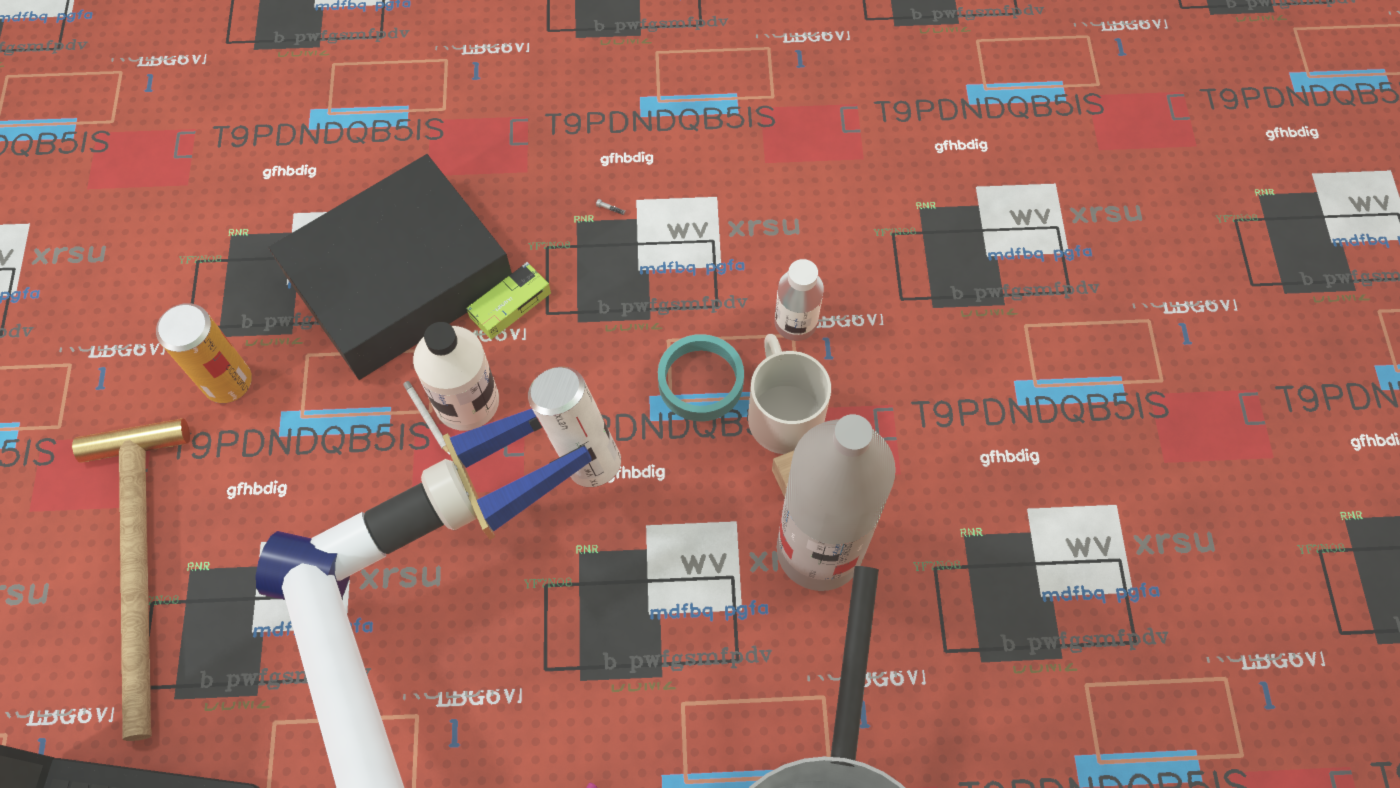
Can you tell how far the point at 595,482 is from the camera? Somewhere near 4.0 ft.
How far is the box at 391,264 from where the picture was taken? About 4.4 ft.
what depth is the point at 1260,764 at That's 3.9 ft.
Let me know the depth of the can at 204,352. Somewhere near 4.1 ft.
